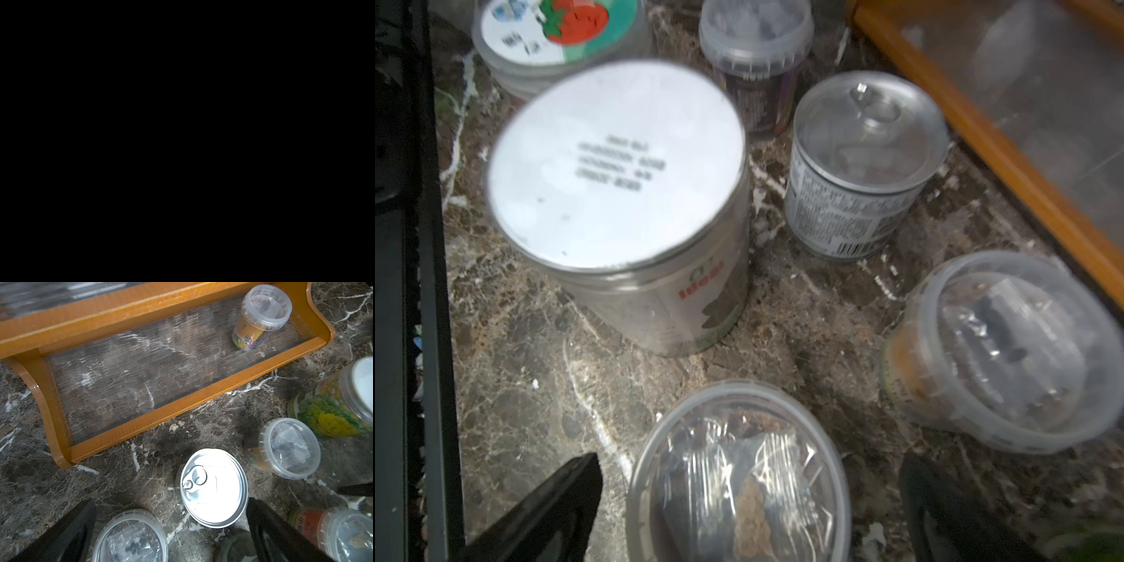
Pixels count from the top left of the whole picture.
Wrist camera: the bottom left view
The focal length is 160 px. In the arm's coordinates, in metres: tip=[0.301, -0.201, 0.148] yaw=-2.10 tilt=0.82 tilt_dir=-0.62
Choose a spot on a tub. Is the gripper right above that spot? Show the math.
Tub: pixel (131, 539)
Spot straight below the gripper: (163, 491)
Error right in the image ≈ -0.033 m
Error up in the image ≈ -0.035 m
Image right, in the arm's axes = (cos(yaw), sin(yaw)) = (cos(-2.10), sin(-2.10)) = (-0.505, -0.863)
Image up, in the arm's axes = (-sin(yaw), cos(yaw)) = (0.863, -0.505)
Move = error right × image right + error up × image up = -0.033 × (-0.505, -0.863) + (-0.035) × (0.863, -0.505) = (-0.014, 0.046) m
Goal = tip + move = (0.301, -0.201) + (-0.014, 0.046) = (0.287, -0.155) m
Distance to move = √((-0.014)² + 0.046²) = 0.048 m
Lined up (within 0.02 m)? 0.048 ≥ 0.02, so no
